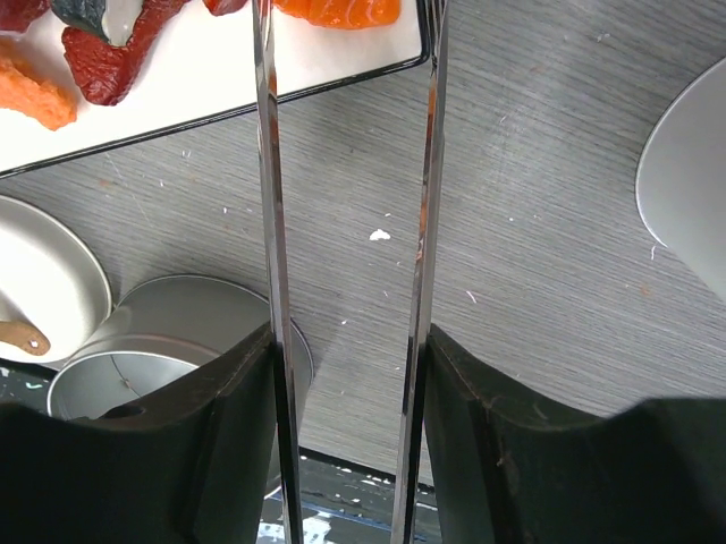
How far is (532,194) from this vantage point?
0.717 feet

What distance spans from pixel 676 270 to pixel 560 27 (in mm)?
142

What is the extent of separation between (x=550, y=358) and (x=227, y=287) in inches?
7.90

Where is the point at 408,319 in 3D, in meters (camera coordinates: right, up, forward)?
(0.031, -0.025, 0.266)

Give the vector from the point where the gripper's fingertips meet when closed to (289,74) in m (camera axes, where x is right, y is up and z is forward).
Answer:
(-0.025, 0.101, 0.032)

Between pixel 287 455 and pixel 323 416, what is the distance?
20.8cm

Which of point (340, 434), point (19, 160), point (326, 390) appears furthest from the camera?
point (340, 434)

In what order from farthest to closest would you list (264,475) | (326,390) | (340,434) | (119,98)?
(340,434) → (326,390) → (119,98) → (264,475)

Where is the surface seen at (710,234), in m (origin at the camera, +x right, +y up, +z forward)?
(0.129, 0.016, 0.161)

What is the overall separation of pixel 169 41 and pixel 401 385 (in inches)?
9.08

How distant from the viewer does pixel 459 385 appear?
0.090 m

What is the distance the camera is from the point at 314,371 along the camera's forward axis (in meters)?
0.295

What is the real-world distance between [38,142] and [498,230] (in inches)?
8.79

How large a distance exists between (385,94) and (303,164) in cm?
5.1

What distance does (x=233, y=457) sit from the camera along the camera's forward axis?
8.6 cm

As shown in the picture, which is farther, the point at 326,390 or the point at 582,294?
the point at 326,390

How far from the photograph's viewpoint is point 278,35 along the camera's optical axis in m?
0.175

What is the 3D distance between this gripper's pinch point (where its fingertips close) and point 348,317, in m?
0.120

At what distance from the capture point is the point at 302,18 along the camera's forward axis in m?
0.171

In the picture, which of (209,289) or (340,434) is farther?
(340,434)

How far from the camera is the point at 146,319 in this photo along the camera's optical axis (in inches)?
9.04

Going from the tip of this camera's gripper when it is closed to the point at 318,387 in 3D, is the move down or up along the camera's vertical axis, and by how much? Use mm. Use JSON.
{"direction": "down", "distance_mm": 57}

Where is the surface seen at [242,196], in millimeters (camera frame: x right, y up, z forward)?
(-59, 42, 231)

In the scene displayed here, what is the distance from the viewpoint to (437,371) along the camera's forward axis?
108mm

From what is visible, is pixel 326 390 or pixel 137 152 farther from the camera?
pixel 326 390

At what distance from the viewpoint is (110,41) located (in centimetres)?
14.4

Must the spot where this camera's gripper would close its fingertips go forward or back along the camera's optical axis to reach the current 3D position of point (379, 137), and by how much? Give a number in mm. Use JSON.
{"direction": "forward", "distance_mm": 60}
